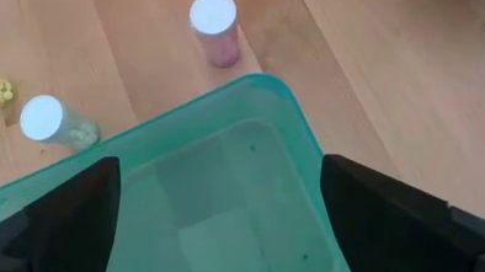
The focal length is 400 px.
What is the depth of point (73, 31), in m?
0.309
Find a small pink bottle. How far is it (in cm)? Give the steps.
Location: (213, 11)
Endpoints: (195, 31), (236, 27)
Size in pixels = sqrt((236 - 195)**2 + (31 - 27)**2) = 41 px
True size ~ 2.4 cm
Depth = focal length * true size / size in pixels = 400 * 2.4 / 41 = 23.4 cm
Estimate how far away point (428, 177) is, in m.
0.239
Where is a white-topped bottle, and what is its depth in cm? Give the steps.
Location: (52, 124)
Endpoints: (55, 143), (65, 106)
Size in pixels = sqrt((65 - 55)**2 + (143 - 106)**2) = 38 px
True size ~ 2.3 cm
Depth = focal length * true size / size in pixels = 400 * 2.3 / 38 = 24.2 cm
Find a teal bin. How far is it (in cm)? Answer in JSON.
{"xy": [227, 259], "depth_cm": 24.8}
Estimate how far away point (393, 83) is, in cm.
25.8
